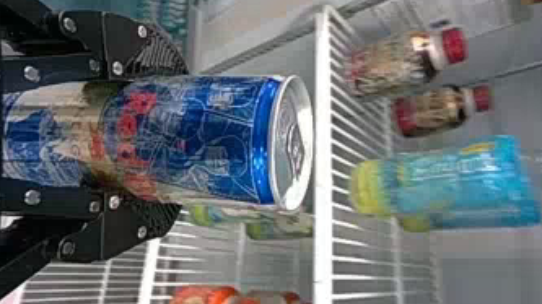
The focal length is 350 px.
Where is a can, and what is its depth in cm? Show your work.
Pixel: (184, 138)
Edge pixels: (158, 77), (158, 200)
Size in pixels = 200 - 77 = 123 px
Real size: about 4.9 cm
Depth = focal length * real size / size in pixels = 350 * 4.9 / 123 = 13.9 cm
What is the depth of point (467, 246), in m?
0.55
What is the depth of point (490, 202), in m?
0.31
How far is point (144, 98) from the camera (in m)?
0.14
